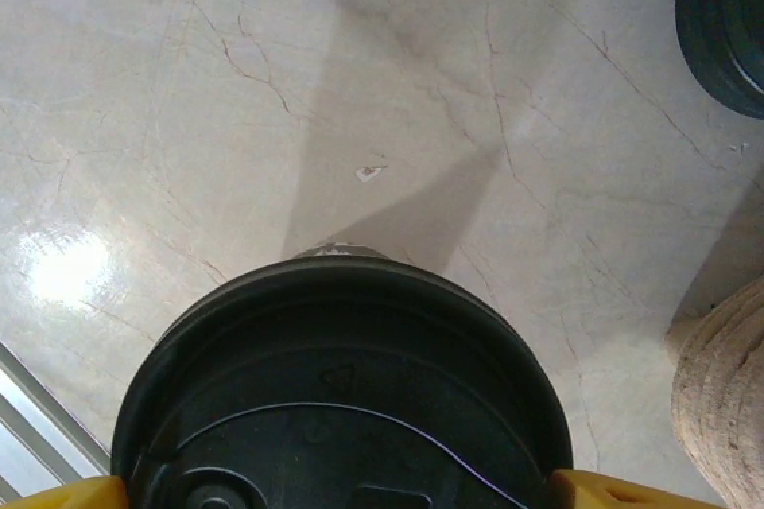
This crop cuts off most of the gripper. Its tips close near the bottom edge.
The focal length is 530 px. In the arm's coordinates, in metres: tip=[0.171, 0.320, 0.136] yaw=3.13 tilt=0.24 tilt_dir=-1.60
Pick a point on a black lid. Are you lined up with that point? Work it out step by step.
Black lid: at (340, 436)
Spot straight below the gripper: (335, 504)
Error right in the image ≈ 0.001 m
Error up in the image ≈ 0.017 m
Image right, in the arm's axes = (cos(yaw), sin(yaw)) = (cos(3.13), sin(3.13)) = (-1.000, 0.012)
Image up, in the arm's axes = (-sin(yaw), cos(yaw)) = (-0.012, -1.000)
Move = error right · image right + error up · image up = 0.001 · (-1.000, 0.012) + 0.017 · (-0.012, -1.000) = (-0.001, -0.017) m
Target = tip + move = (0.171, 0.320) + (-0.001, -0.017) = (0.170, 0.303) m
Length of the move = √((-0.001)² + (-0.017)²) = 0.017 m
Lined up (within 0.02 m)? 0.017 < 0.02, so yes
